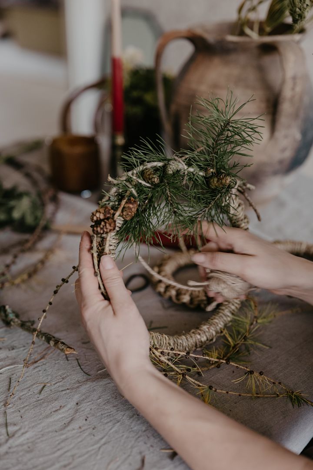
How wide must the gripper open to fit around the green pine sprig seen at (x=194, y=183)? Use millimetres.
118 millimetres.
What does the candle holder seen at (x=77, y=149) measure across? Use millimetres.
91 millimetres.
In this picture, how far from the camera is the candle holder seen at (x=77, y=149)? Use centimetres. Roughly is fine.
100 centimetres.
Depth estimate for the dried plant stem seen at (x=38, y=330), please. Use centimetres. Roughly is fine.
66 centimetres.
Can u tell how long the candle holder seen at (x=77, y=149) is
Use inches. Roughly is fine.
7 inches.
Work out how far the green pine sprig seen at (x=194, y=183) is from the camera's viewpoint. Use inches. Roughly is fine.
26 inches.
